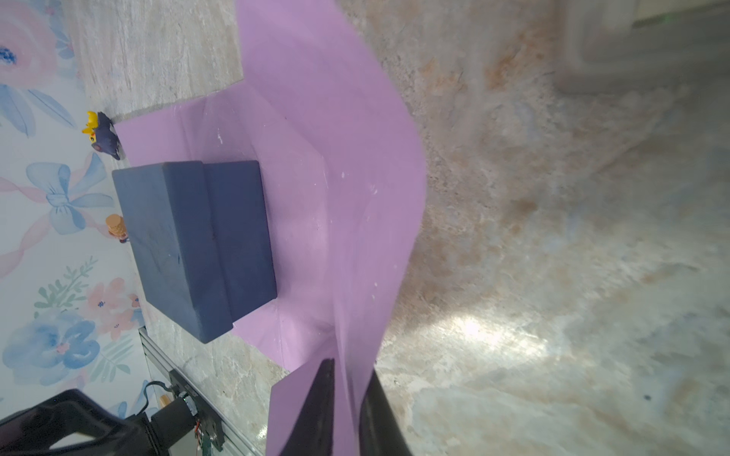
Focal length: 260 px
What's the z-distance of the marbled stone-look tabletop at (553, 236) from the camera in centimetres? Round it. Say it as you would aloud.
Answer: Twelve centimetres.
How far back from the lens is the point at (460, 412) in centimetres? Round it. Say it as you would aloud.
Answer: Sixteen centimetres.
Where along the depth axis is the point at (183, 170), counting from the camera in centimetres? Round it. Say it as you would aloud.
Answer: Eighteen centimetres.
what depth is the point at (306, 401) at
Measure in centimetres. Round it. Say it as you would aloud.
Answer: Eight centimetres.
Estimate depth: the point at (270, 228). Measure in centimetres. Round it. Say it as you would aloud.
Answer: Twenty-four centimetres.
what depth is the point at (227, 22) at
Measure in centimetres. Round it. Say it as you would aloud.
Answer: Twenty-one centimetres.
